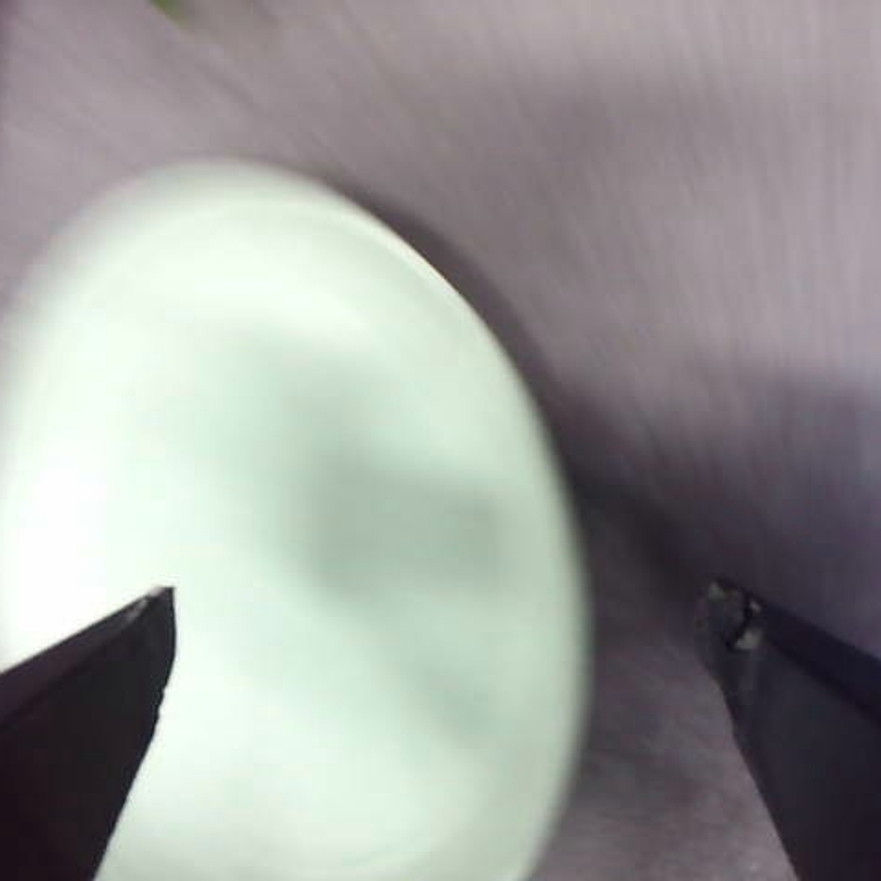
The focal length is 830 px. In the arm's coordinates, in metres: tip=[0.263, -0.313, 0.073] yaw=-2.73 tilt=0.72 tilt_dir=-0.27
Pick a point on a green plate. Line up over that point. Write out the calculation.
Green plate: at (248, 408)
Going straight down, the gripper lands at: (585, 583)
Gap right in the picture: about -0.095 m
Gap up in the picture: about 0.043 m
Picture right, in the arm's axes = (cos(yaw), sin(yaw)) = (cos(-2.73), sin(-2.73)) = (-0.916, -0.400)
Picture up, in the arm's axes = (-sin(yaw), cos(yaw)) = (0.400, -0.916)
Move = gap right * picture right + gap up * picture up = -0.095 * (-0.916, -0.400) + 0.043 * (0.400, -0.916) = (0.104, -0.001) m
Goal = tip + move = (0.263, -0.313) + (0.104, -0.001) = (0.367, -0.314) m
Length of the move = sqrt(0.104^2 + (-0.001)^2) = 0.104 m
Already lined up (within 0.02 m)? 0.104 >= 0.02, so no
